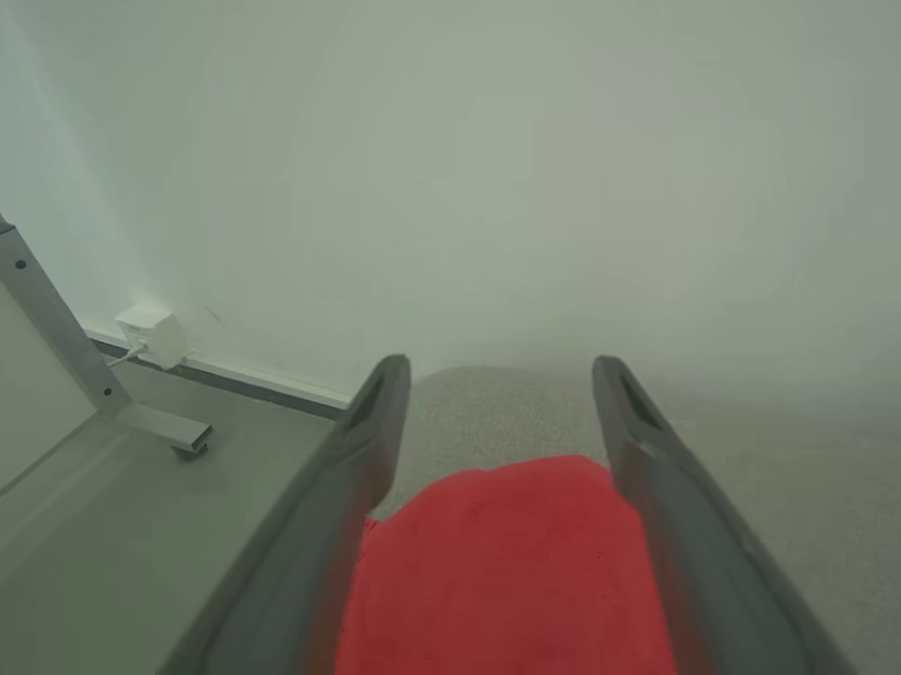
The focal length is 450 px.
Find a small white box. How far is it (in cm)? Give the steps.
Position in the image: (149, 324)
Opposite edges: (139, 306), (171, 367)
Span in pixels = sqrt((171 - 139)^2 + (367 - 306)^2) = 69 px
Actual span: about 11.0 cm
Distance = focal length * actual span / span in pixels = 450 * 11.0 / 69 = 71.7 cm
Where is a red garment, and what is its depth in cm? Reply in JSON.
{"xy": [504, 584], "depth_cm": 19.9}
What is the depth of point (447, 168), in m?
0.432
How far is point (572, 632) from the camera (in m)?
0.187
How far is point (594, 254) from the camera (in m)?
0.434
